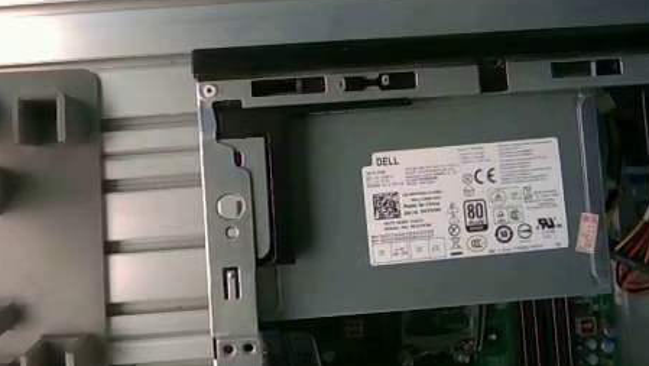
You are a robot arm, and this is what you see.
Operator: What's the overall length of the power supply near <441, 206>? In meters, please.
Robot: 0.121
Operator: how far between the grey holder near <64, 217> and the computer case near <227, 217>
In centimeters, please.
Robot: 19.9
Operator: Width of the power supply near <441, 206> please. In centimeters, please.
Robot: 7.9
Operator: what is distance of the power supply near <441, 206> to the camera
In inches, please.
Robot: 8.6
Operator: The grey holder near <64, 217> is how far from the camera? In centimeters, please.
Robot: 36.6
